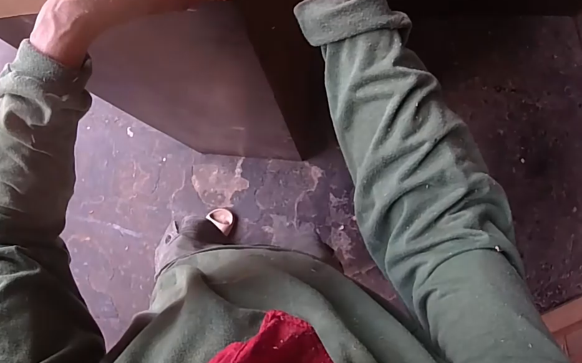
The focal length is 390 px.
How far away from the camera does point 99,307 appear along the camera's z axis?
1.450 metres

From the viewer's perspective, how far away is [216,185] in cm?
142.6

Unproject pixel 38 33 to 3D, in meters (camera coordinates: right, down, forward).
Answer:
(-0.195, -0.109, 0.234)

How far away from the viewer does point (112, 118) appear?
1.495 meters

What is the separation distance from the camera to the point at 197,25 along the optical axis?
15.19 inches

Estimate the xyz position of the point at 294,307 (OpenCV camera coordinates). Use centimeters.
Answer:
(0.5, 11.0, 32.4)

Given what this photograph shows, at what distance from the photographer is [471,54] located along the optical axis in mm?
1466

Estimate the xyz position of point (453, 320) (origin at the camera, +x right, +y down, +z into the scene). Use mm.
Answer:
(114, 99, 238)

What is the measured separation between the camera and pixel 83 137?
149.6cm

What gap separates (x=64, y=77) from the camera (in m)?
0.245

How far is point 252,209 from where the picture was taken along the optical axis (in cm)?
141.7

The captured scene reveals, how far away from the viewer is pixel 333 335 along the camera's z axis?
0.259 meters
